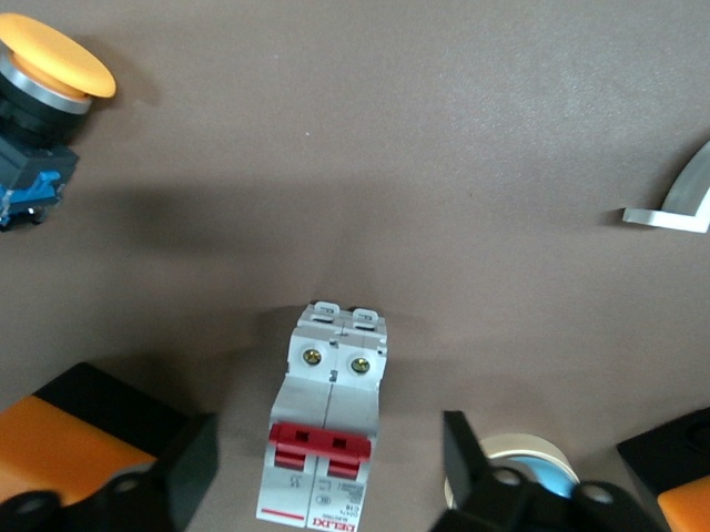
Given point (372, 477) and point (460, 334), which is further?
point (372, 477)

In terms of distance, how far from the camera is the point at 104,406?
0.193m

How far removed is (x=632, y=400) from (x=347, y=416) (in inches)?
5.72

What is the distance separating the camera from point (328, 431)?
0.439 feet

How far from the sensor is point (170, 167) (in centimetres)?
18.5

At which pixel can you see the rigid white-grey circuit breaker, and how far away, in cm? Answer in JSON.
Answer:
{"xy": [322, 427], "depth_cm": 13.7}

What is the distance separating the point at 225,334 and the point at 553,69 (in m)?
0.180

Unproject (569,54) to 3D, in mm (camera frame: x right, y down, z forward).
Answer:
(83, -83, 166)

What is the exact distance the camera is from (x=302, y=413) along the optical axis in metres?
0.140

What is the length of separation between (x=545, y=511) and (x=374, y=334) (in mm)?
85

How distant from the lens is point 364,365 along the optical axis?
0.156 metres

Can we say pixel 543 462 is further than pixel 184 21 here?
Yes

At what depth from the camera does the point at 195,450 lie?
13.2 cm

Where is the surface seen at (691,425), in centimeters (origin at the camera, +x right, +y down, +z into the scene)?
(15.3, 7.2, 19.5)

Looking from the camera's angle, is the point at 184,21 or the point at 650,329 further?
the point at 650,329

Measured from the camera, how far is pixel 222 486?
0.224 metres

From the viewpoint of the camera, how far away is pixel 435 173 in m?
0.179

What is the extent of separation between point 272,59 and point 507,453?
0.659 feet
